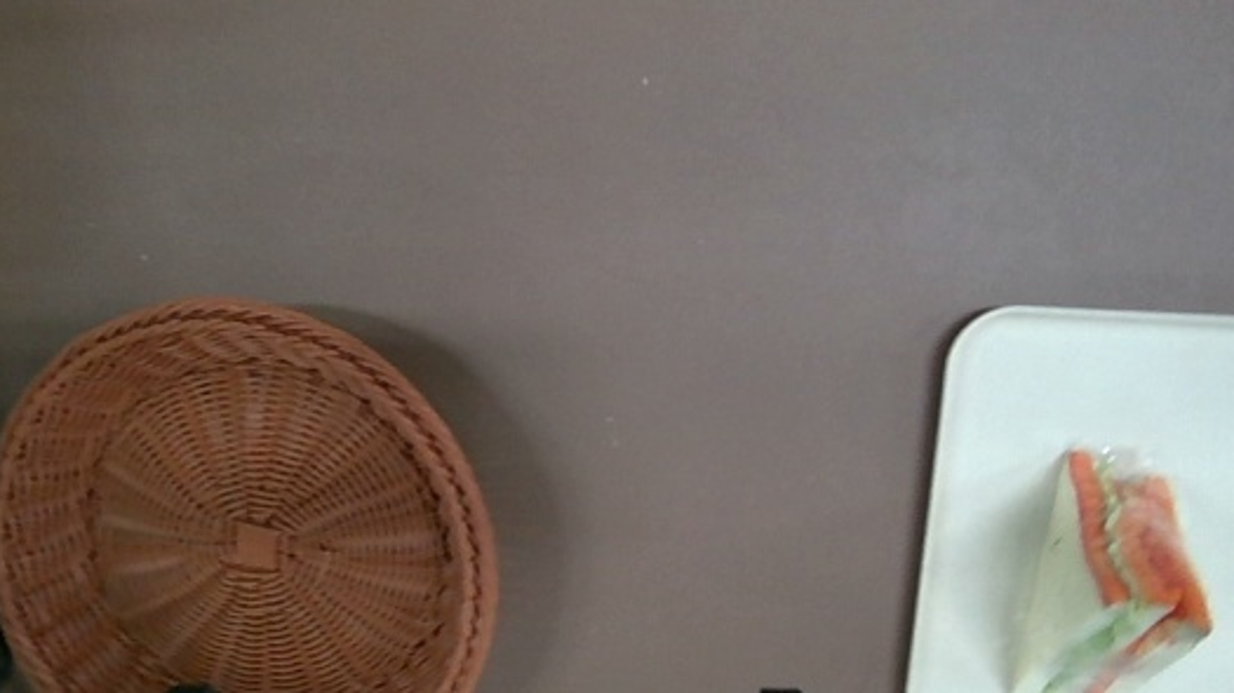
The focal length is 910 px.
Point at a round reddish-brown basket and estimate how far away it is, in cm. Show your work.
Position in the image: (231, 501)
Edges: (0, 444), (484, 652)
Size in the image = sqrt((484 - 0)^2 + (652 - 444)^2) = 527 px
Actual size ≈ 28.5 cm
Depth = focal length * actual size / size in the image = 910 * 28.5 / 527 = 49.2 cm
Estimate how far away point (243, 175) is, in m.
0.510
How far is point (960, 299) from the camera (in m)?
0.486
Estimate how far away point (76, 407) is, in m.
0.503
